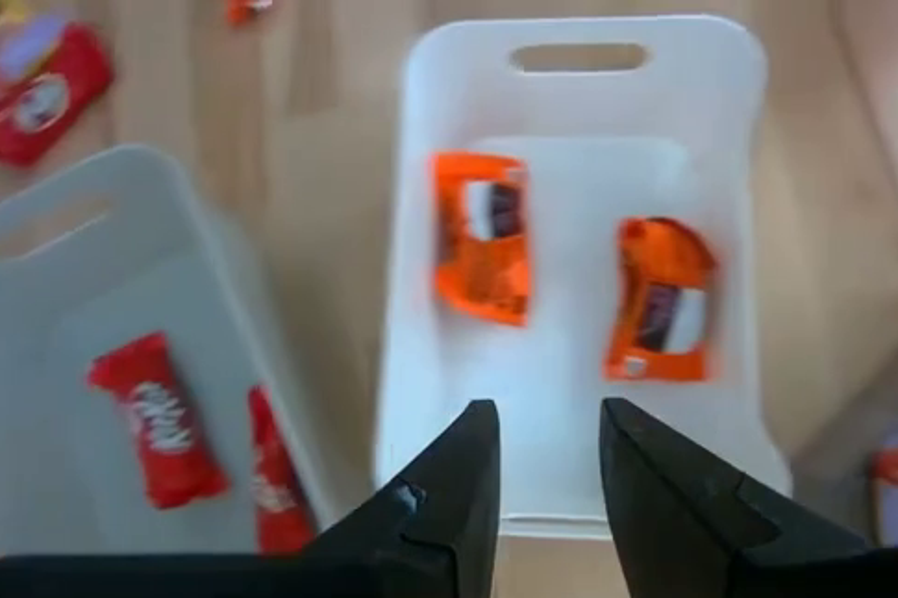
Q: In a left-right flipped copy of this image, is the red candy at (132,371) to the left or right of the gripper?
A: right
Q: To find the red candy at (132,371) in a copy of this photo flipped top-to-bottom, should you look on the right or left?
A: left
